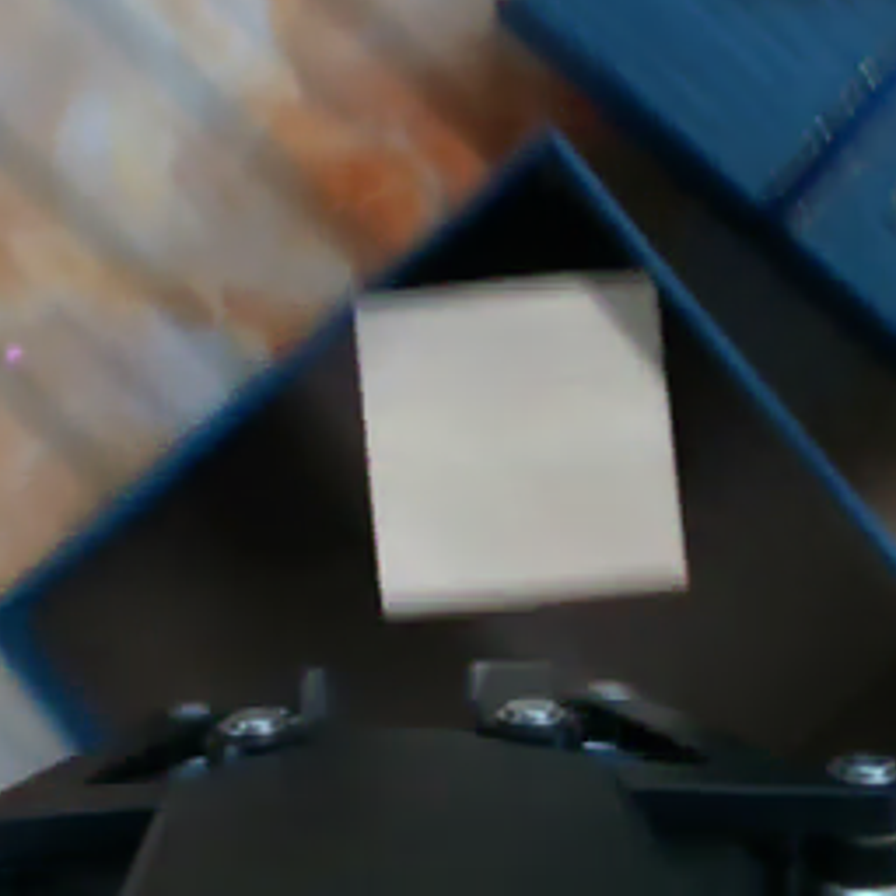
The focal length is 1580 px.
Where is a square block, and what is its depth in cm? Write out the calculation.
Pixel: (512, 365)
Opposite edges: (504, 280), (534, 604)
Size in the image = √((534 − 504)² + (604 − 280)²) = 325 px
Real size ≈ 6.3 cm
Depth = focal length × real size ÷ size in the image = 1580 × 6.3 ÷ 325 = 30.6 cm
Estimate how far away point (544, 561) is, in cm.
30.8
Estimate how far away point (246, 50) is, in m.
0.369
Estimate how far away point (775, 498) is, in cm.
36.4
